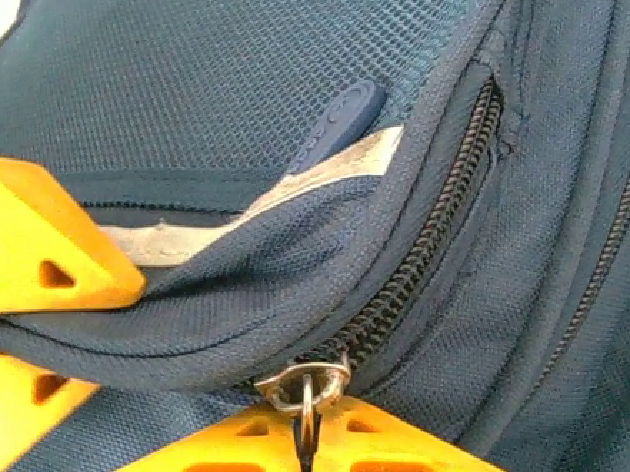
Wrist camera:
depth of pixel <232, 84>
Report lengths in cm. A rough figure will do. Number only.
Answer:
13
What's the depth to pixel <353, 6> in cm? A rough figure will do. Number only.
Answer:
12
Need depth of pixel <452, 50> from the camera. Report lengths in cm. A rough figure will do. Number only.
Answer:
9
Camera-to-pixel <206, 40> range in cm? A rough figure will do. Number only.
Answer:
14
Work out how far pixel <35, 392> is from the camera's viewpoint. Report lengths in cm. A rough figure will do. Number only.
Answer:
9
